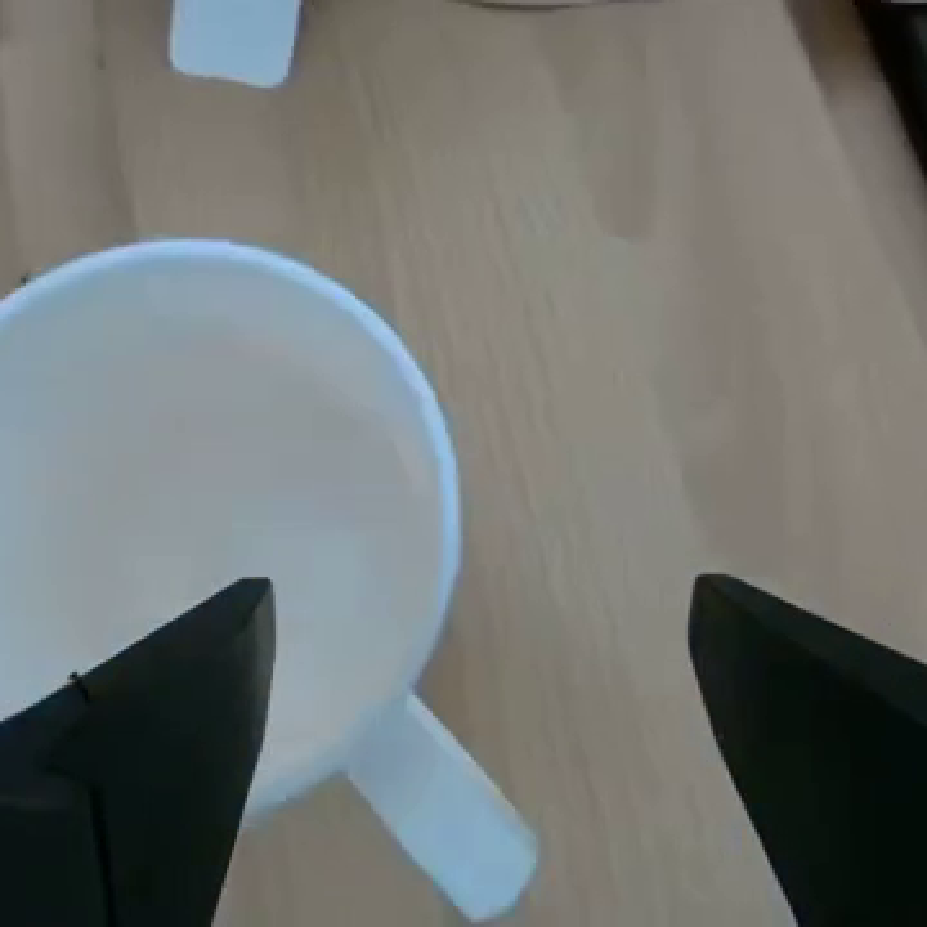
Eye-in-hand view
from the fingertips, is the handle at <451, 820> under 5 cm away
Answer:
yes
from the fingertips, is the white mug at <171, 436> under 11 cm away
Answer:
yes
